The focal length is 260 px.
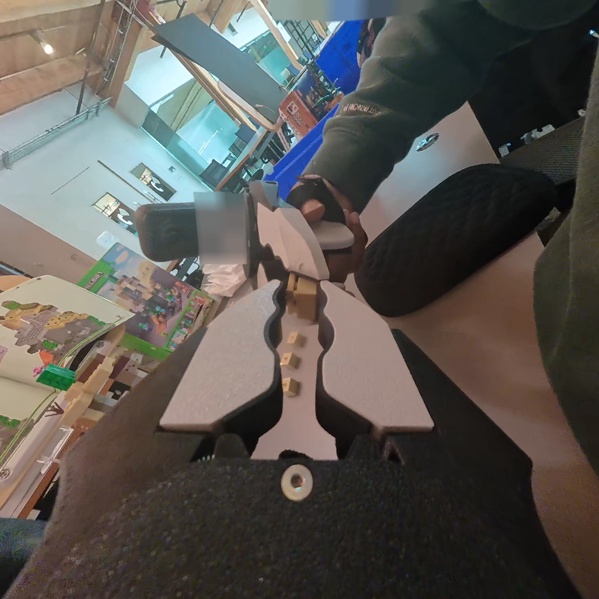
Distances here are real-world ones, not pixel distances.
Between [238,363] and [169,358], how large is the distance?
0.070ft

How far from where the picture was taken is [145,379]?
0.242 feet

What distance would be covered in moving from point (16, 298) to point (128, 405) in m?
0.567

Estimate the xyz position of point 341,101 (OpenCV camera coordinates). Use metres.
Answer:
(0.039, -0.186, 0.247)

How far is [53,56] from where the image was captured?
392.3cm

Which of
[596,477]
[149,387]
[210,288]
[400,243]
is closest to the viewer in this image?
[149,387]

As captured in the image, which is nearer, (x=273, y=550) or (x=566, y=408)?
(x=273, y=550)

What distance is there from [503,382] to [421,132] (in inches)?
8.79

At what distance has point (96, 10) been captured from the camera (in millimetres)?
3900

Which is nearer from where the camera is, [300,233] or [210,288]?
[300,233]

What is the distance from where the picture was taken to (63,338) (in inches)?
16.15

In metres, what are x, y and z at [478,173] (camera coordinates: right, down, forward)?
(0.182, -0.129, 0.266)

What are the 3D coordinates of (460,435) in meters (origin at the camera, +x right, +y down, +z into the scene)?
(0.038, 0.032, 0.061)

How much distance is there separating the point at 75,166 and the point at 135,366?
5.922 metres

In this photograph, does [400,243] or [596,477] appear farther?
[400,243]

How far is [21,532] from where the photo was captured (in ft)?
0.708

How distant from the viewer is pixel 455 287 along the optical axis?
23.2 cm

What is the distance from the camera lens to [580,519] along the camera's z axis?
119 mm

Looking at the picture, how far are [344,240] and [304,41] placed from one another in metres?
6.556

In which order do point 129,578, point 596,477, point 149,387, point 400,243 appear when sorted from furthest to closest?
point 400,243 > point 596,477 > point 149,387 > point 129,578

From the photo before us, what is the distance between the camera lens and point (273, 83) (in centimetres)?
106.3

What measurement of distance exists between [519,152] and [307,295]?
36.4cm

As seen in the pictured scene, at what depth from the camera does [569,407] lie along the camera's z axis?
13.1 cm
